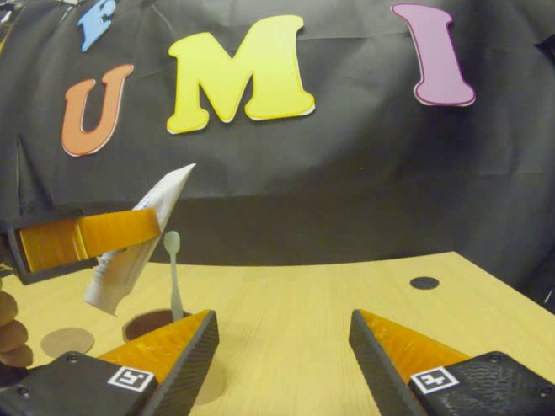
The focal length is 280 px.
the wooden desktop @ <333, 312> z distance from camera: 359 mm
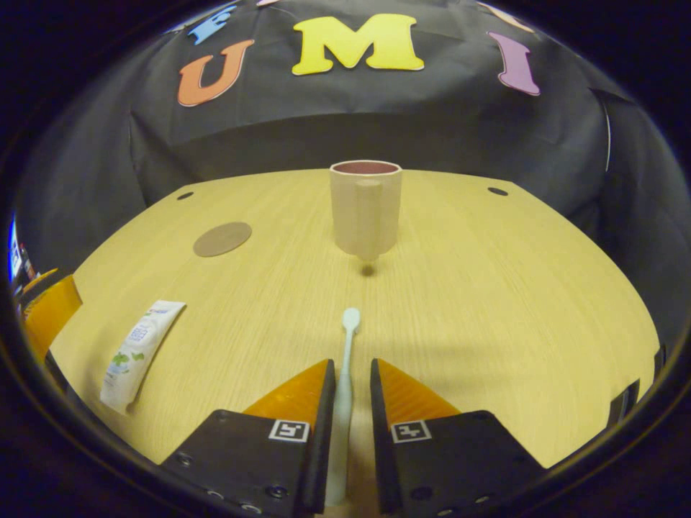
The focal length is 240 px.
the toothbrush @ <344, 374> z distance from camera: 137 mm
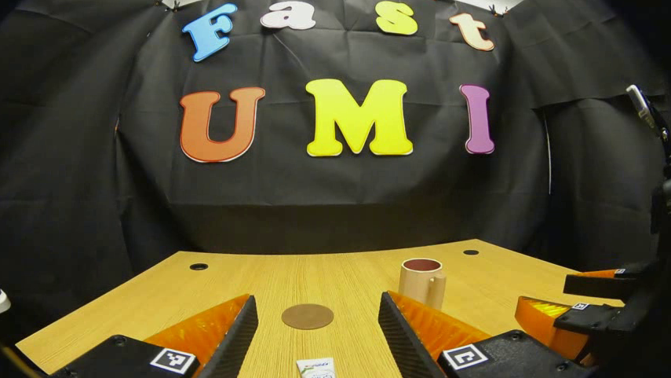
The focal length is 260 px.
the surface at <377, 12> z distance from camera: 741 mm
